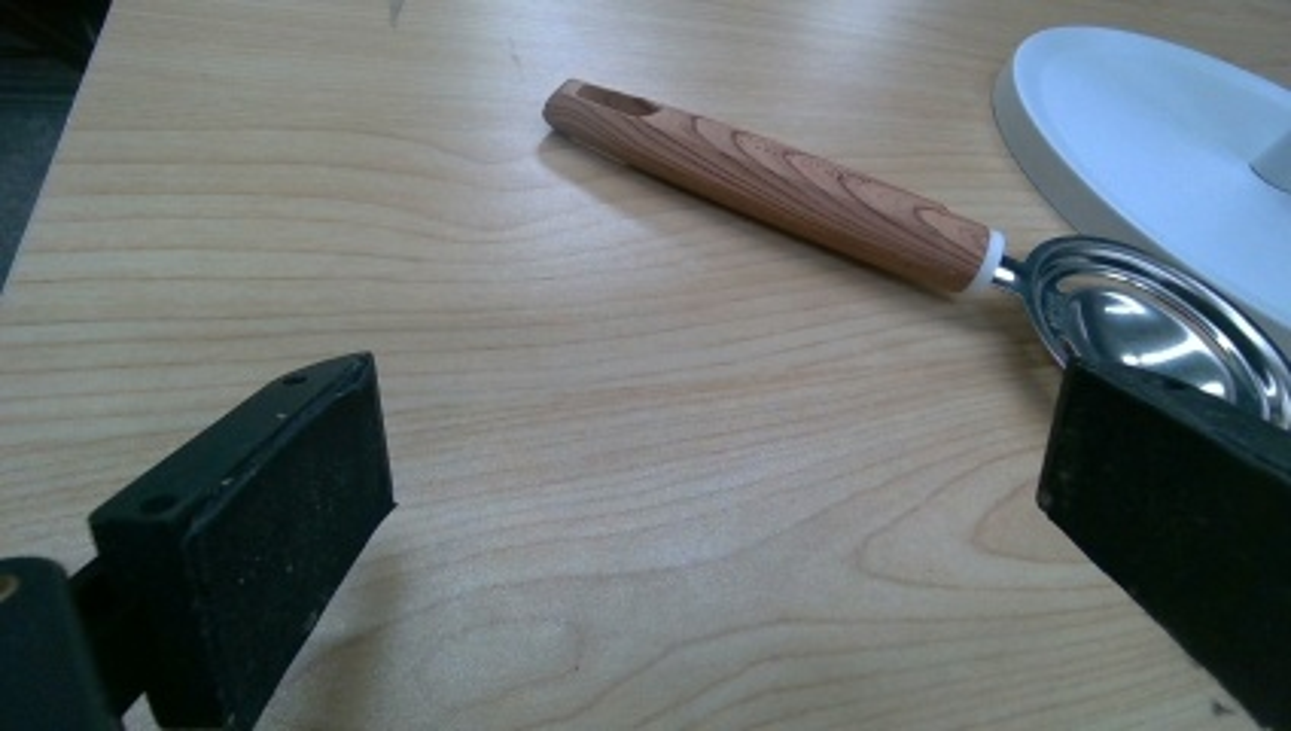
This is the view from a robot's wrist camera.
### Give me the width of the wooden handle, please.
1.9 cm

